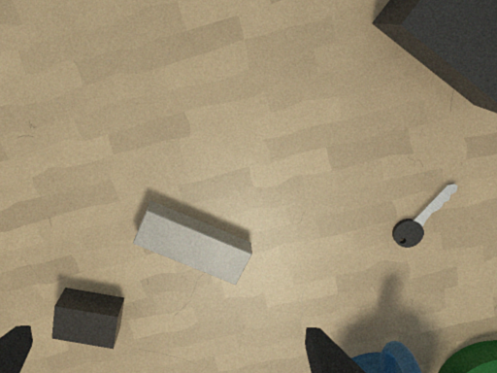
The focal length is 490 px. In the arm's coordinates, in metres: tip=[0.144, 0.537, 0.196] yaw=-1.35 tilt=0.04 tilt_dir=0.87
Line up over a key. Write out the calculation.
Key: at (415, 224)
Where the gripper would land: (200, 144)
Gap right in the image: about 0.132 m
Gap up in the image: about -0.048 m
Image right, in the arm's axes = (cos(yaw), sin(yaw)) = (cos(-1.35), sin(-1.35)) = (0.219, -0.976)
Image up, in the arm's axes = (-sin(yaw), cos(yaw)) = (0.976, 0.219)
Move = gap right * image right + gap up * image up = 0.132 * (0.219, -0.976) + (-0.048) * (0.976, 0.219) = (-0.018, -0.139) m
Target = tip + move = (0.144, 0.537) + (-0.018, -0.139) = (0.126, 0.398) m
Distance to move = sqrt((-0.018)^2 + (-0.139)^2) = 0.140 m
Lined up before moving (within 0.02 m)? 0.140 >= 0.02, so no
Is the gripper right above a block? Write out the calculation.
Block: at (193, 243)
Where the gripper would land: (200, 144)
Gap right in the image: about -0.004 m
Gap up in the image: about -0.056 m
Image right, in the arm's axes = (cos(yaw), sin(yaw)) = (cos(-1.35), sin(-1.35)) = (0.219, -0.976)
Image up, in the arm's axes = (-sin(yaw), cos(yaw)) = (0.976, 0.219)
Move = gap right * image right + gap up * image up = -0.004 * (0.219, -0.976) + (-0.056) * (0.976, 0.219) = (-0.056, -0.008) m
Target = tip + move = (0.144, 0.537) + (-0.056, -0.008) = (0.088, 0.529) m
Distance to move = sqrt((-0.056)^2 + (-0.008)^2) = 0.057 m
Lined up (within 0.02 m)? 0.057 >= 0.02, so no
